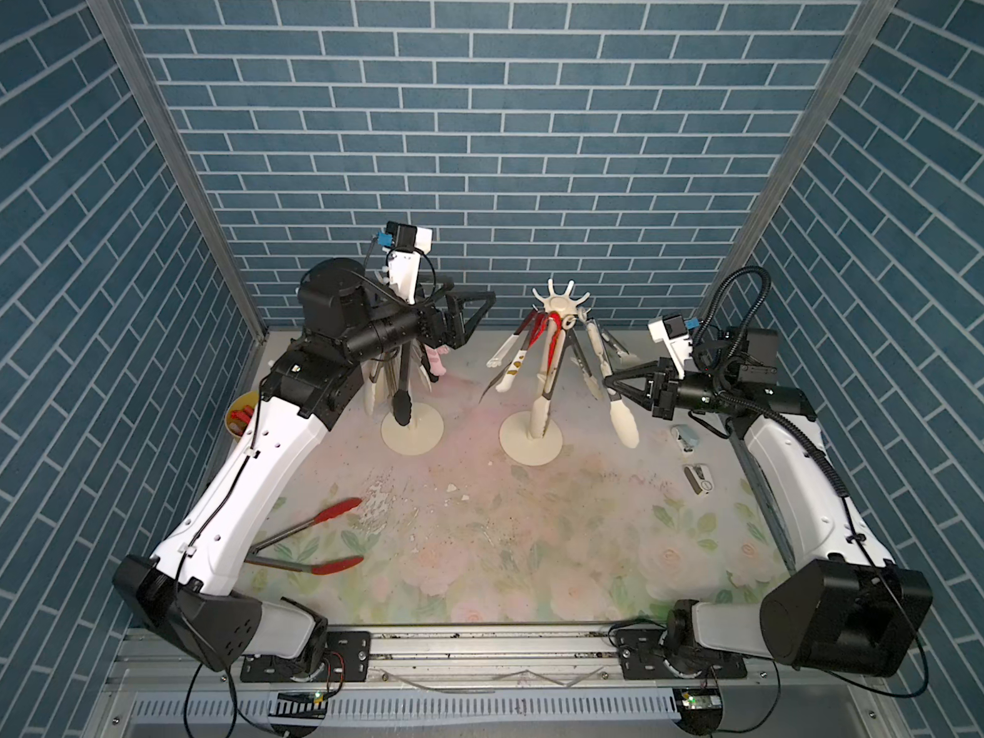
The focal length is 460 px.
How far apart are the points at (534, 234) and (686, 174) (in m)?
0.329
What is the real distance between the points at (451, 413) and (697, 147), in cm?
74.2
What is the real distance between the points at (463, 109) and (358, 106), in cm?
19.3
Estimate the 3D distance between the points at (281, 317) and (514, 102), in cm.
78.5
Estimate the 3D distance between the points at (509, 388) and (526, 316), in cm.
14.3
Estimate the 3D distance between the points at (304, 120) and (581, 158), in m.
0.538
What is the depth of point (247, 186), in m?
0.960
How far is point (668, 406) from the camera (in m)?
0.654
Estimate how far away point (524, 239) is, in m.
1.068
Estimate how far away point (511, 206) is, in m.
0.997
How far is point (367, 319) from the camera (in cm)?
51.1
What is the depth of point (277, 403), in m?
0.466
